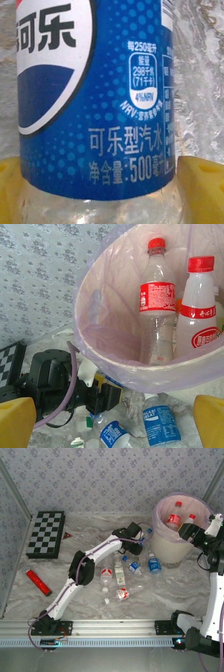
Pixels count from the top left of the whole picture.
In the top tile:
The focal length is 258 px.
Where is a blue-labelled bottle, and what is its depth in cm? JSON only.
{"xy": [94, 61], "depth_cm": 6.2}
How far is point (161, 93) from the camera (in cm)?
7.0
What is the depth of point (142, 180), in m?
0.066
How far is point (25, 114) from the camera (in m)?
0.071
